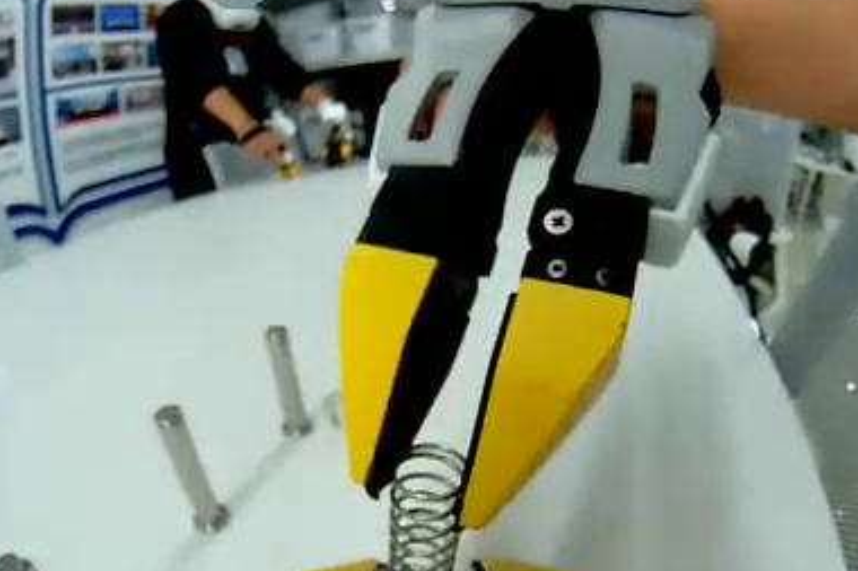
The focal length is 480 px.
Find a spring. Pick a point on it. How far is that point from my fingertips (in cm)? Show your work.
Where the fingertips would meet: at (432, 560), depth ≈ 11.6 cm
Spring: at (423, 549), depth ≈ 9.3 cm
Forward = object depth − fingertip depth = 9.3 − 11.6 = -2.3 cm
Right of the fingertips ≈ -0.3 cm
Down from the fingertips ≈ -1.4 cm
Distance = √(forward² + right² + down²) = √((-2.3)² + (-0.3)² + (-1.4)²) = 2.7 cm
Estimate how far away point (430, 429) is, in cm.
23.6
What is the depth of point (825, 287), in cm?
24.1
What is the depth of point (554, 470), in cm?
20.3
